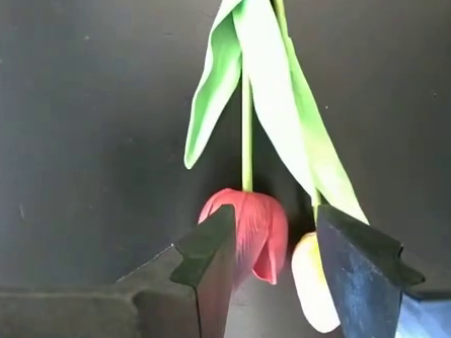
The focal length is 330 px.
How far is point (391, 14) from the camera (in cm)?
15.7
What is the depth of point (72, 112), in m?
0.144
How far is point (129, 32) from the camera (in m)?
0.142
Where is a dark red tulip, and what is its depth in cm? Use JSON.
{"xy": [261, 224], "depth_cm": 13.6}
